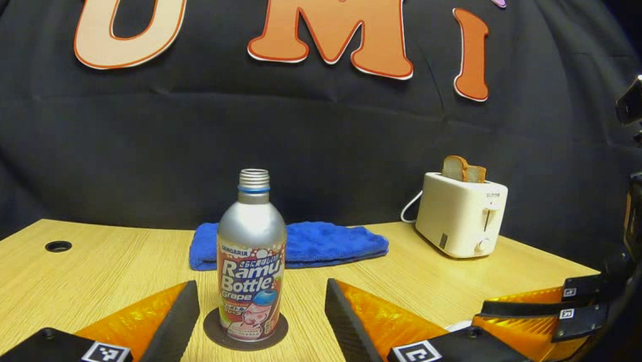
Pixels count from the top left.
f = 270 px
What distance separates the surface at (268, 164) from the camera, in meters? 0.498 m
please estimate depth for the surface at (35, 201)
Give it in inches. 13.0 in
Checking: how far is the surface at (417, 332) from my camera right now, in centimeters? 9.8 cm
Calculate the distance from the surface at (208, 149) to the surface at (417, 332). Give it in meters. 0.456 m
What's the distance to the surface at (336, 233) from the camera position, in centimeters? 49.9 cm
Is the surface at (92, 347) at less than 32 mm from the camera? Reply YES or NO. NO
